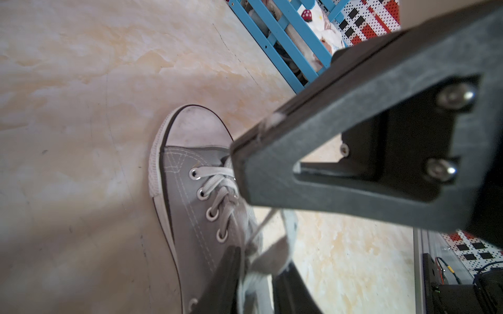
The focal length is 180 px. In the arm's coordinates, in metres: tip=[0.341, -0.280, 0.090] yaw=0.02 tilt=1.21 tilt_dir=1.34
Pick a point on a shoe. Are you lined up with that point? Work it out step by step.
Shoe: pixel (190, 195)
Going straight down, the gripper lands at: (254, 254)
Gap right in the image ≈ -0.032 m
Gap up in the image ≈ 0.038 m
Image right, in the arm's axes = (cos(yaw), sin(yaw)) = (cos(0.02), sin(0.02)) = (1.000, 0.020)
Image up, in the arm's axes = (-sin(yaw), cos(yaw)) = (-0.020, 1.000)
Move = gap right × image right + gap up × image up = -0.032 × (1.000, 0.020) + 0.038 × (-0.020, 1.000) = (-0.033, 0.037) m
Goal = tip + move = (0.341, -0.280) + (-0.033, 0.037) = (0.308, -0.243) m
Length of the move = √((-0.033)² + 0.037²) = 0.050 m
Lined up (within 0.02 m)? 0.050 ≥ 0.02, so no
